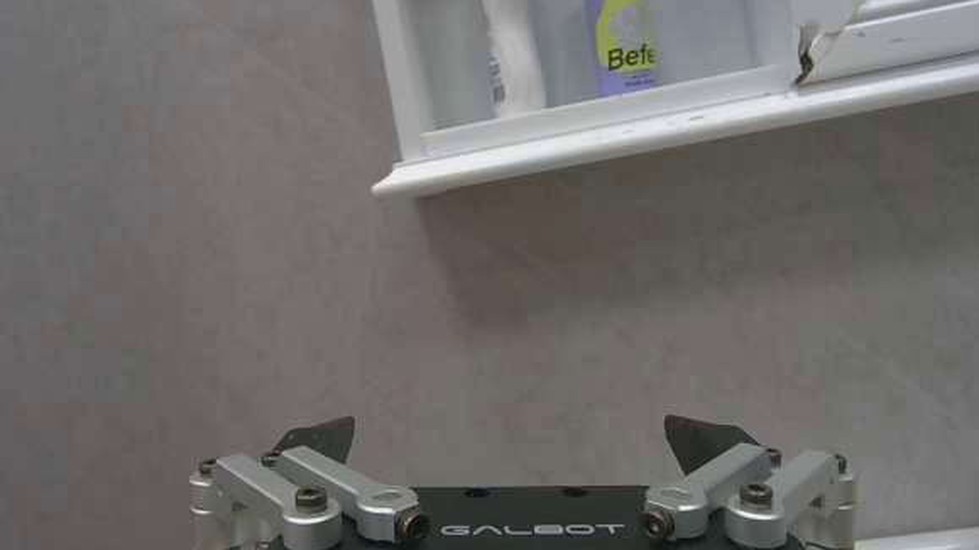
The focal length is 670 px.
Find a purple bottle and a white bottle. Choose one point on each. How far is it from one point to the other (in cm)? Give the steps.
Purple bottle: at (618, 12), depth ≈ 48.8 cm
White bottle: at (516, 82), depth ≈ 50.5 cm
Difference in the image plane ≈ 8.7 cm
Depth difference = 50.5 - 48.8 = 1.7 cm
Distance = √(difference in the image plane² + depth difference²) = √(8.7² + 1.7²) = 8.9 cm
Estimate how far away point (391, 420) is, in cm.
63.1
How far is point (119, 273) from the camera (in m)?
0.645
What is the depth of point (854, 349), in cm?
57.3
